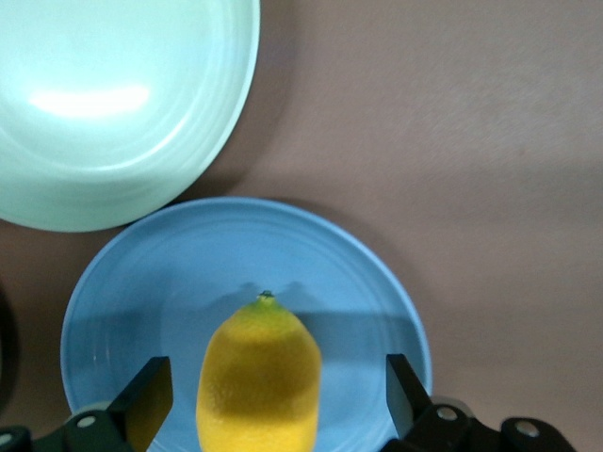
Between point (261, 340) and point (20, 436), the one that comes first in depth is point (20, 436).
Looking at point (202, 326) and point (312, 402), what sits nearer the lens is point (312, 402).
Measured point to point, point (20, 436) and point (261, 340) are 8.8 cm apart.
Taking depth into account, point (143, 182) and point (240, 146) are 5.2 cm apart.
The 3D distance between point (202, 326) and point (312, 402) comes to 8.1 cm.
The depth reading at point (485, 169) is 18.6 cm.
